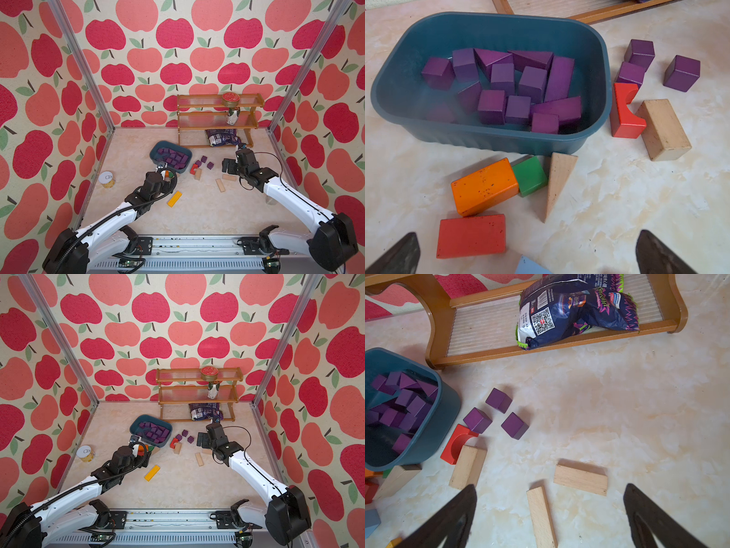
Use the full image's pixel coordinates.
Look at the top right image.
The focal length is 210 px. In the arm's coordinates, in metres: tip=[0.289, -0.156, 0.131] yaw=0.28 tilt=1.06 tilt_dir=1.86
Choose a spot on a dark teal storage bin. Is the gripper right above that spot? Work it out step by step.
Dark teal storage bin: pixel (388, 90)
Where the gripper would land: (528, 255)
Gap right in the image ≈ -0.152 m
Gap up in the image ≈ 0.145 m
Image right, in the arm's axes = (cos(yaw), sin(yaw)) = (cos(0.28), sin(0.28)) = (0.961, 0.276)
Image up, in the arm's axes = (-sin(yaw), cos(yaw)) = (-0.276, 0.961)
Move = gap right × image right + gap up × image up = -0.152 × (0.961, 0.276) + 0.145 × (-0.276, 0.961) = (-0.186, 0.097) m
Target = tip + move = (0.289, -0.156) + (-0.186, 0.097) = (0.103, -0.059) m
Length of the move = √((-0.186)² + 0.097²) = 0.210 m
Lined up (within 0.02 m)? 0.210 ≥ 0.02, so no
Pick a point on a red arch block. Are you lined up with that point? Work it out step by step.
Red arch block: pixel (625, 110)
Where the gripper would land: (528, 255)
Gap right in the image ≈ 0.111 m
Gap up in the image ≈ 0.130 m
Image right, in the arm's axes = (cos(yaw), sin(yaw)) = (cos(0.28), sin(0.28)) = (0.961, 0.276)
Image up, in the arm's axes = (-sin(yaw), cos(yaw)) = (-0.276, 0.961)
Move = gap right × image right + gap up × image up = 0.111 × (0.961, 0.276) + 0.130 × (-0.276, 0.961) = (0.071, 0.156) m
Target = tip + move = (0.289, -0.156) + (0.071, 0.156) = (0.360, 0.000) m
Length of the move = √(0.071² + 0.156²) = 0.171 m
Lined up (within 0.02 m)? 0.171 ≥ 0.02, so no
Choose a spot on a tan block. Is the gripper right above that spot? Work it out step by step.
Tan block: pixel (663, 129)
Where the gripper would land: (528, 255)
Gap right in the image ≈ 0.144 m
Gap up in the image ≈ 0.105 m
Image right, in the arm's axes = (cos(yaw), sin(yaw)) = (cos(0.28), sin(0.28)) = (0.961, 0.276)
Image up, in the arm's axes = (-sin(yaw), cos(yaw)) = (-0.276, 0.961)
Move = gap right × image right + gap up × image up = 0.144 × (0.961, 0.276) + 0.105 × (-0.276, 0.961) = (0.109, 0.141) m
Target = tip + move = (0.289, -0.156) + (0.109, 0.141) = (0.398, -0.015) m
Length of the move = √(0.109² + 0.141²) = 0.178 m
Lined up (within 0.02 m)? 0.178 ≥ 0.02, so no
